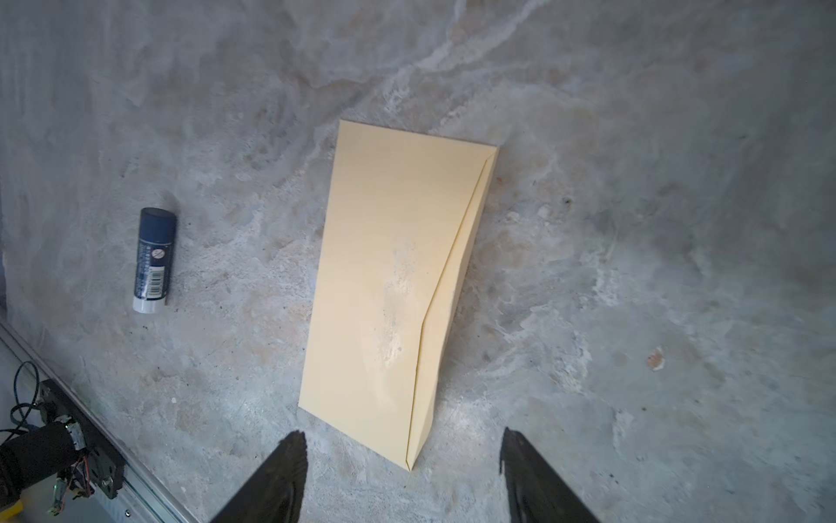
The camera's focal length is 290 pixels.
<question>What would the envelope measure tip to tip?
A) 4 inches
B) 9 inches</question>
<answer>B)</answer>
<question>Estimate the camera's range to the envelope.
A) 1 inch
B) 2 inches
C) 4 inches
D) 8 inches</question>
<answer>D)</answer>
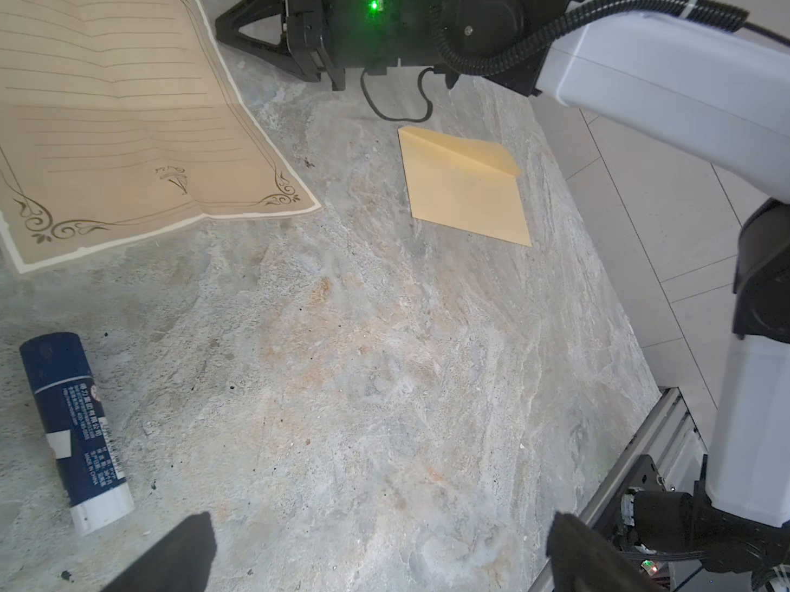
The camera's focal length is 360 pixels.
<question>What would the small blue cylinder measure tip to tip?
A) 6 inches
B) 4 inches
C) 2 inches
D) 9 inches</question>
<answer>B)</answer>
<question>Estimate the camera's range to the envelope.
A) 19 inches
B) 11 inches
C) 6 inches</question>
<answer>A)</answer>
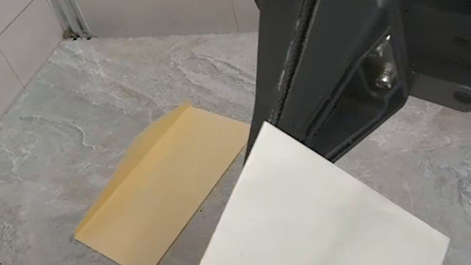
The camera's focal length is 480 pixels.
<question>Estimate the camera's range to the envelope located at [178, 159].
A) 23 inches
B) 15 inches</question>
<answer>A)</answer>
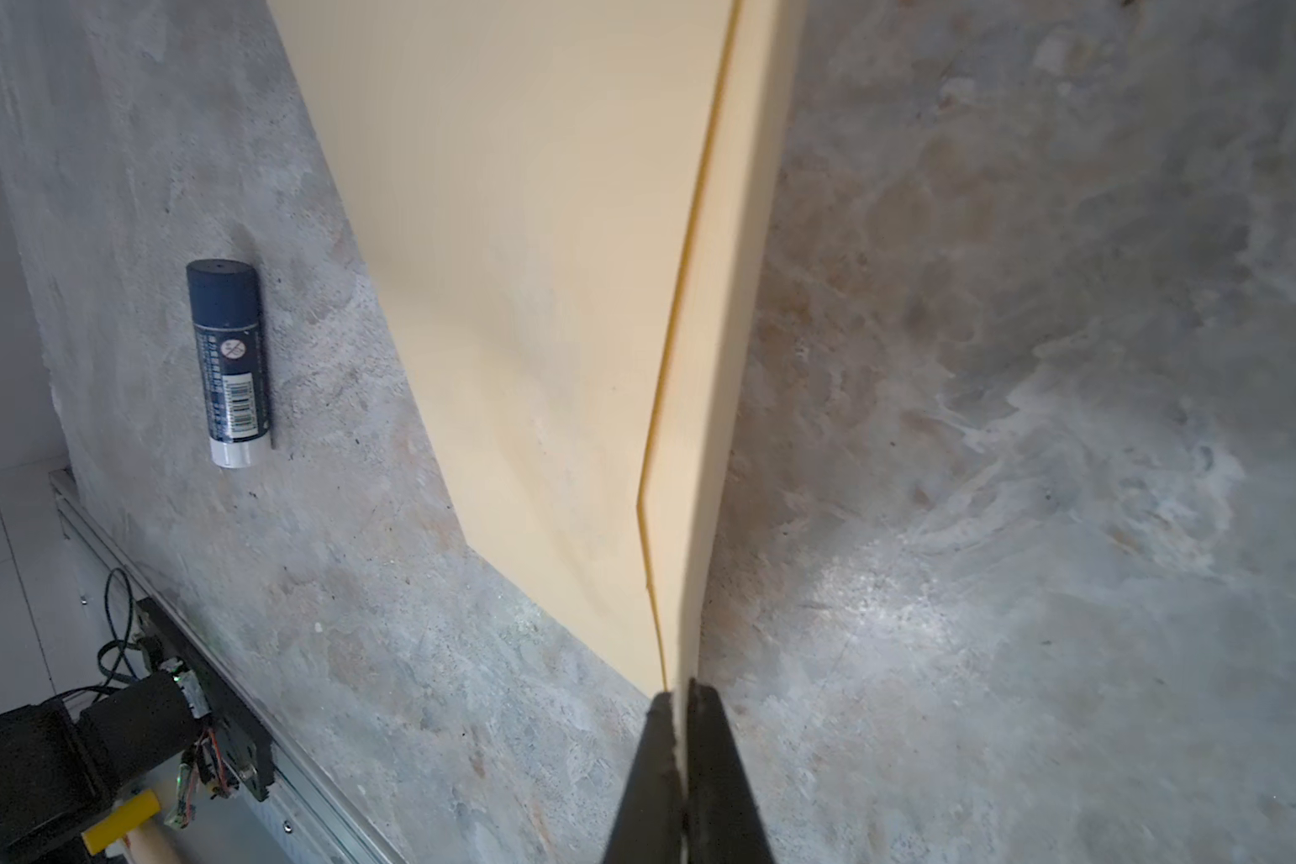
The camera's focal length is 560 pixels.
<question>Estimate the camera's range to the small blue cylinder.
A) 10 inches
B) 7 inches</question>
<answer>A)</answer>
